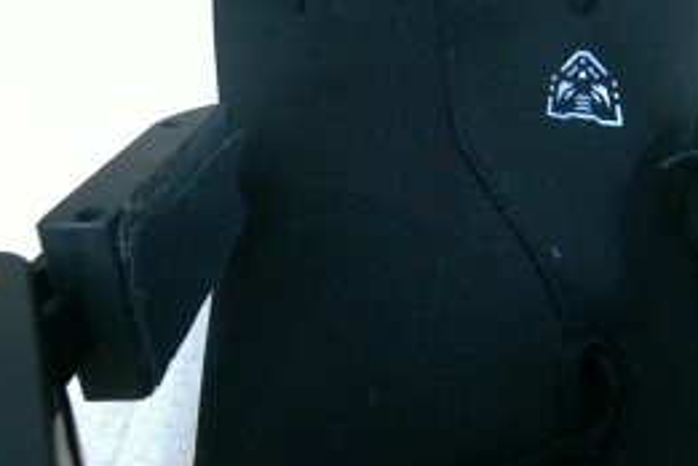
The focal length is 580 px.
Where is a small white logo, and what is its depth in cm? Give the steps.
Position in the image: (581, 87)
Edge pixels: (552, 83), (616, 91)
Size in pixels = √((616 - 552)² + (91 - 83)²) = 64 px
Actual size ≈ 1.2 cm
Depth = focal length × actual size / size in pixels = 580 × 1.2 / 64 = 10.9 cm
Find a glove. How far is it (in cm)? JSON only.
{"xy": [474, 317], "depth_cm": 9.7}
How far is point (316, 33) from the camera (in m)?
0.114
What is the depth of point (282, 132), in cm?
10.7
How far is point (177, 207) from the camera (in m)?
0.079
